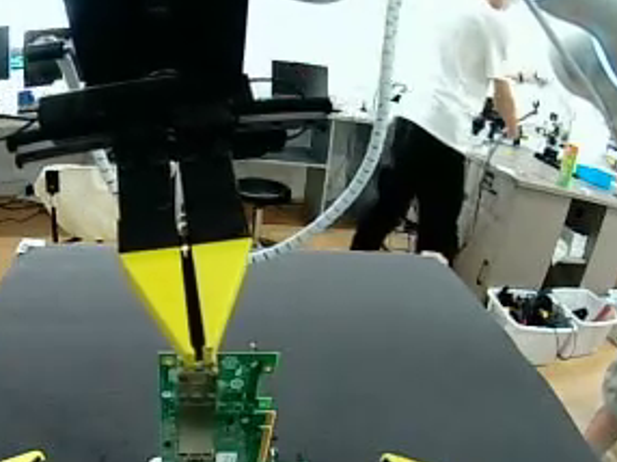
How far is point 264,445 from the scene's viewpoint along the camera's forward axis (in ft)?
0.85

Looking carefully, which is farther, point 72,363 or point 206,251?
point 72,363

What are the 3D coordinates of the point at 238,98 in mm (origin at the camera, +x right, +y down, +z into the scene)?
(-28, -57, 188)

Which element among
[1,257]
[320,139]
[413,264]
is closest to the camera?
[413,264]

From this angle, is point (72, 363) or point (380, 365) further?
point (380, 365)

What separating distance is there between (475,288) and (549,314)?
0.38 m

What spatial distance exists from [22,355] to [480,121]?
2128 millimetres

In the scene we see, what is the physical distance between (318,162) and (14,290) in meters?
2.35

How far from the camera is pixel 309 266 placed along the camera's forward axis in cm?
67.4

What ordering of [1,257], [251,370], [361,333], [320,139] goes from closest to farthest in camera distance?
1. [251,370]
2. [361,333]
3. [1,257]
4. [320,139]

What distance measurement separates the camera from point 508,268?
1946mm

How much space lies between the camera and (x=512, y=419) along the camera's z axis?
0.43 meters

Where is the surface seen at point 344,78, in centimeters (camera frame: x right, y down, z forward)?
(26.5, -100.3, 289.4)

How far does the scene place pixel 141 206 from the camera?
0.15 m

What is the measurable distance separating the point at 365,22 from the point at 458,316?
2.63m

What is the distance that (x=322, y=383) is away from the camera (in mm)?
438

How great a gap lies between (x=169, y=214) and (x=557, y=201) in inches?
83.06

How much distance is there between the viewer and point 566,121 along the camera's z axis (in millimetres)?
2688

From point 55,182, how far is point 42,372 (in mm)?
1168

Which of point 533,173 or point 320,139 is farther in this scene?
point 320,139

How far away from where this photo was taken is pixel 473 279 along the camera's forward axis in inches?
80.48

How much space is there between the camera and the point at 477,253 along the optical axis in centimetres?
202.3

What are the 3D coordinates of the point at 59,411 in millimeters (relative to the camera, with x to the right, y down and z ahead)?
(-216, 157, 332)
